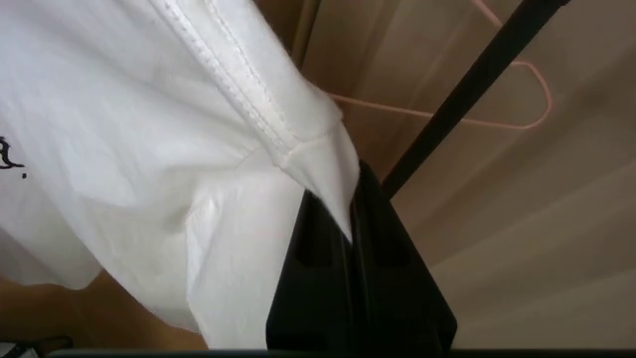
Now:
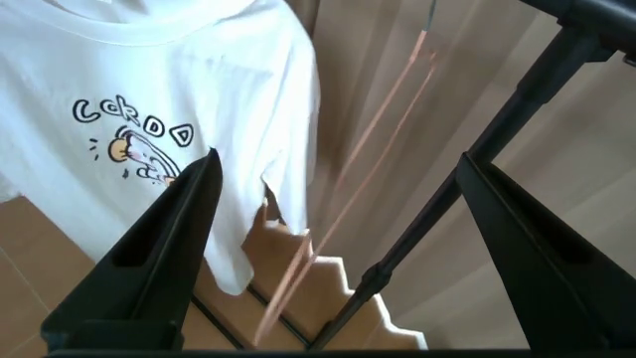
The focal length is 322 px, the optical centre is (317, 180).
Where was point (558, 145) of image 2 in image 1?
[569, 120]
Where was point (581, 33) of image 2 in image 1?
moved
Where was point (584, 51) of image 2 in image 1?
moved
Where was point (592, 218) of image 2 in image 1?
[592, 203]
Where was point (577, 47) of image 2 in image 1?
moved
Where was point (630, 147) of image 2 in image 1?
out of view
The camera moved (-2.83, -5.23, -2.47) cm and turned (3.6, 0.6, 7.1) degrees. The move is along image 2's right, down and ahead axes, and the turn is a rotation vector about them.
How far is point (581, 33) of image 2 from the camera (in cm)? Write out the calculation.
In image 1: it moved, so can't triangulate
Depth by eye ≈ 17.5 cm
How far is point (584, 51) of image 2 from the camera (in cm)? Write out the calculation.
In image 1: it moved, so can't triangulate
Depth by eye ≈ 17.9 cm
